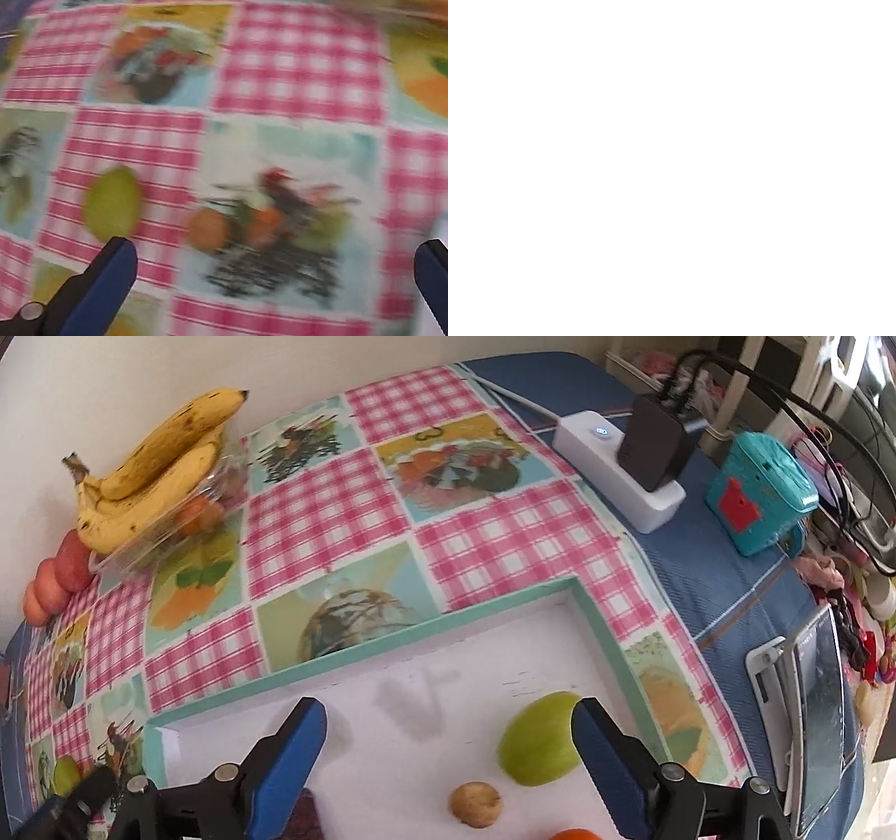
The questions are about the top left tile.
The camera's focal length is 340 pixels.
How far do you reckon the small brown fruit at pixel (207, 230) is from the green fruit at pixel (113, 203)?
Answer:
approximately 2.4in
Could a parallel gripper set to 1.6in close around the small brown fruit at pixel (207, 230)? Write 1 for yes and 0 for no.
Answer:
1
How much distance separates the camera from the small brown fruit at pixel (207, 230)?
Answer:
approximately 7.3in
